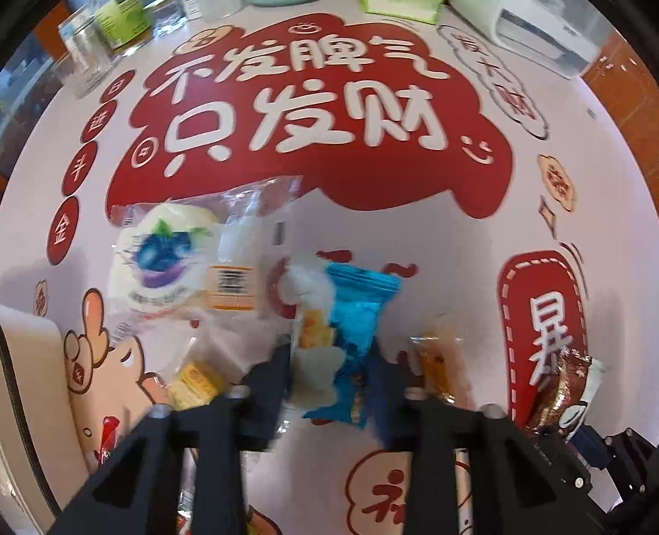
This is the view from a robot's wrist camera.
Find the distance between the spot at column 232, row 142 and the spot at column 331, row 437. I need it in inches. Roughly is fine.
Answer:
It comes to 7 inches.
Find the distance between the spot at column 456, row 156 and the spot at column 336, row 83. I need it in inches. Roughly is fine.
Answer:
It comes to 4 inches.
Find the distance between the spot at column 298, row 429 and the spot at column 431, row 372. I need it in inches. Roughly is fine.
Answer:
It comes to 3 inches.
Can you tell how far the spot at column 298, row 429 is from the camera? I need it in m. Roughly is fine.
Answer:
I'd say 0.11 metres.
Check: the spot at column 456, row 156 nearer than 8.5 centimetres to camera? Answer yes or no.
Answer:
no
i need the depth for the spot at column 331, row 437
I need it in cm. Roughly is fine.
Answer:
Around 11 centimetres.
